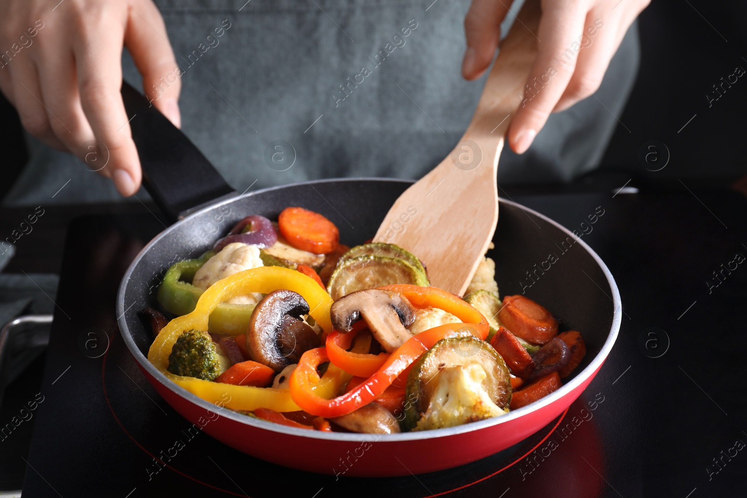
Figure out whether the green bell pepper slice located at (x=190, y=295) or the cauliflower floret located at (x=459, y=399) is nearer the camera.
cauliflower floret
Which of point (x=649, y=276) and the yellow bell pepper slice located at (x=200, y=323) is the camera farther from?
point (x=649, y=276)
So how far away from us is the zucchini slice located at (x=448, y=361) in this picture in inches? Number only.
13.8
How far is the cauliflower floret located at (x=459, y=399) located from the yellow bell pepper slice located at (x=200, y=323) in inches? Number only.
5.3
